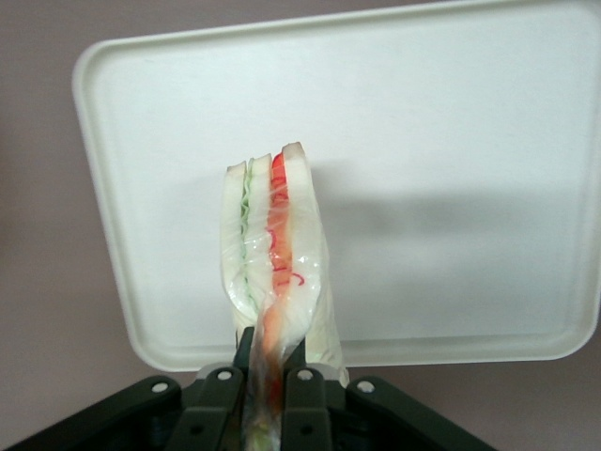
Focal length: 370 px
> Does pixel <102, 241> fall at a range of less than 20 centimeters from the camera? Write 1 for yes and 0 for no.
0
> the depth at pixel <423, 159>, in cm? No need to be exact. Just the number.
27
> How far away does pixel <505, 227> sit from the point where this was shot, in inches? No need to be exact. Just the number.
11
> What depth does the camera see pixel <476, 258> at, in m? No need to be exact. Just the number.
0.28
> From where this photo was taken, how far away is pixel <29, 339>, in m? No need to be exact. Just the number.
0.33
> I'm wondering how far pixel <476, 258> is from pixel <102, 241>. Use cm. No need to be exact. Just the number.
30
